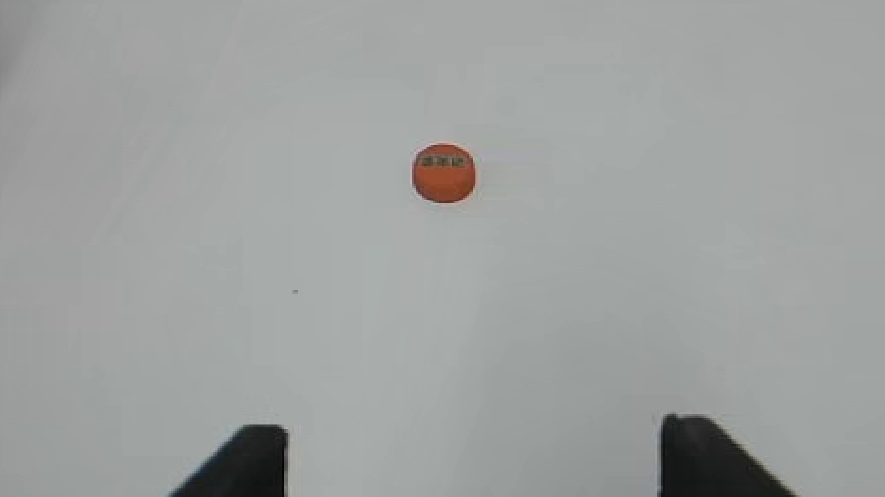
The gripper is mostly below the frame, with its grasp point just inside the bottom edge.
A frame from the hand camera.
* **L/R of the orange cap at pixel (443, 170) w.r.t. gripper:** left
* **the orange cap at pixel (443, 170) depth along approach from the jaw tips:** 0.318 m
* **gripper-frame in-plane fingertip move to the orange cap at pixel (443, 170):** 0.011 m left, 0.050 m down
